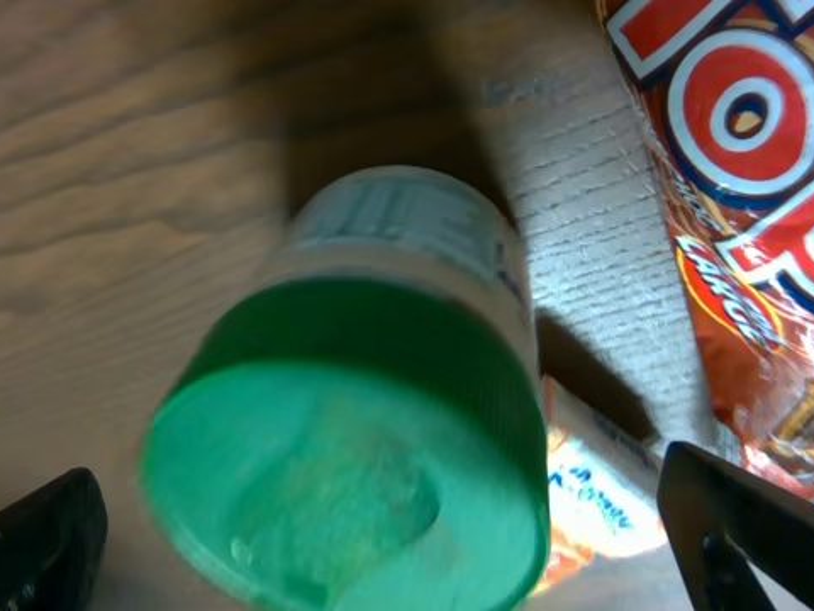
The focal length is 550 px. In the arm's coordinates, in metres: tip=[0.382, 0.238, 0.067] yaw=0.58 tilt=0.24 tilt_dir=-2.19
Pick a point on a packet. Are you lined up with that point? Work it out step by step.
Packet: at (757, 75)
Spot straight below the gripper: (364, 505)
Offset right in the picture ≈ 0.058 m
Offset up in the picture ≈ 0.065 m
Picture right, in the arm's axes = (cos(yaw), sin(yaw)) = (cos(0.58), sin(0.58)) = (0.836, 0.548)
Picture up, in the arm's axes = (-sin(yaw), cos(yaw)) = (-0.548, 0.836)
Move = offset right × picture right + offset up × picture up = 0.058 × (0.836, 0.548) + 0.065 × (-0.548, 0.836) = (0.013, 0.086) m
Target = tip + move = (0.382, 0.238) + (0.013, 0.086) = (0.395, 0.324) m
Distance to move = √(0.013² + 0.086²) = 0.087 m
Lined up (within 0.02 m)? 0.087 ≥ 0.02, so no
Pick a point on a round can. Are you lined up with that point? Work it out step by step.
Round can: at (343, 464)
Spot straight below the gripper: (364, 505)
Offset right in the picture ≈ -0.002 m
Offset up in the picture ≈ 0.018 m
Picture right, in the arm's axes = (cos(yaw), sin(yaw)) = (cos(0.58), sin(0.58)) = (0.836, 0.548)
Picture up, in the arm's axes = (-sin(yaw), cos(yaw)) = (-0.548, 0.836)
Move = offset right × picture right + offset up × picture up = -0.002 × (0.836, 0.548) + 0.018 × (-0.548, 0.836) = (-0.012, 0.014) m
Target = tip + move = (0.382, 0.238) + (-0.012, 0.014) = (0.370, 0.252) m
Distance to move = √((-0.012)² + 0.014²) = 0.018 m
Lined up (within 0.02 m)? 0.018 < 0.02, so yes
